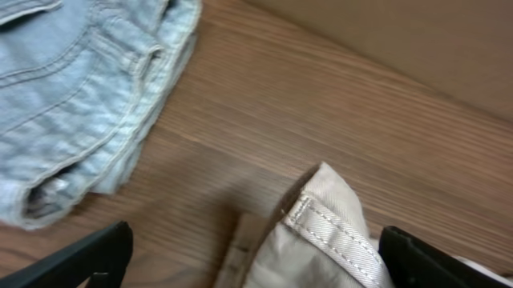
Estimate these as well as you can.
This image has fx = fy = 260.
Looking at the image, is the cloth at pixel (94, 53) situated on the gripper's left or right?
left

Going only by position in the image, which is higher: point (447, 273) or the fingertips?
the fingertips

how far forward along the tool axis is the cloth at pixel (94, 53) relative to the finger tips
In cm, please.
12.6

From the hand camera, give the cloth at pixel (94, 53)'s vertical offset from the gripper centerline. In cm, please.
5.0 up

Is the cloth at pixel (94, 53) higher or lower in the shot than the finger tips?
higher

